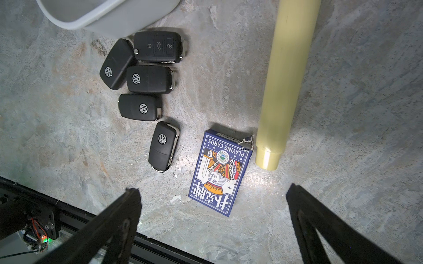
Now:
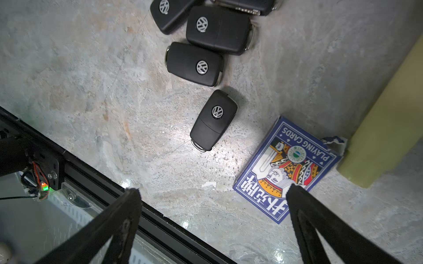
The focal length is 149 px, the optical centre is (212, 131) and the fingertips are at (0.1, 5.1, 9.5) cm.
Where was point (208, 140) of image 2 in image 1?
[161, 162]
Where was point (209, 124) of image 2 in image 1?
[158, 150]
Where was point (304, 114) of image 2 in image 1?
[225, 124]
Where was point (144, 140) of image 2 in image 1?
[119, 175]
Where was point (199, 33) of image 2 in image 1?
[135, 85]
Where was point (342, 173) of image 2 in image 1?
[257, 163]
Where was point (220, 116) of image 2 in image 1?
[165, 141]
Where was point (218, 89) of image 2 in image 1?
[161, 121]
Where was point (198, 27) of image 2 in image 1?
[134, 81]
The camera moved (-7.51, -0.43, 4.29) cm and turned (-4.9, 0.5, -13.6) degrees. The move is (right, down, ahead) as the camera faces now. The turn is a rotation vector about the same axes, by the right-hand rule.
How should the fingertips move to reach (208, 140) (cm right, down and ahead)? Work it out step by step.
In image 1: (161, 162)
Lens distortion: small
Without the rotation = (161, 162) rotated by (4.9, -0.5, 13.6) degrees = (156, 136)
Shift in x = 156 - 208 = -52 px
Pixels from centre = 156 - 212 = -56 px
Depth = (focal length * move right - pixels from centre * move ahead) / shift = (149 * (-7.51) - (-56) * 4.29) / (-52) = (-1118.99 - (-240.24)) / (-52) = -878.75 / (-52) = 16.9 cm
Right of the camera = (x - centre x) * depth / focal length = (208 - 212) * 16.9 / 149 = -0.5 cm
Down from the camera = (y - centre y) * depth / focal length = (140 - 131) * 16.9 / 149 = 1.0 cm
Offset = (right, down, depth) - fingertips = (-0.5, 1.0, 16.9) - (0.1, 5.1, 9.5) = (-0.6, -4.1, 7.4) cm
Between the fingers? no
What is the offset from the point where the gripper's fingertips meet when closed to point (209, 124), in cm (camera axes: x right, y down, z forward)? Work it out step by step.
In image 1: (158, 150)
Lens distortion: small
Without the rotation = (158, 150) rotated by (4.9, -0.5, 13.6) degrees = (155, 124)
Shift in x = 155 - 209 = -54 px
Pixels from centre = 155 - 212 = -57 px
Depth = (focal length * move right - pixels from centre * move ahead) / shift = (149 * (-7.51) - (-57) * 4.29) / (-54) = (-1118.99 - (-244.53)) / (-54) = -874.46 / (-54) = 16.2 cm
Right of the camera ~ -0.4 cm
Down from the camera ~ -0.6 cm
Offset = (right, down, depth) - fingertips = (-0.4, -0.6, 16.2) - (0.1, 5.1, 9.5) = (-0.5, -5.7, 6.7) cm
Between the fingers? no
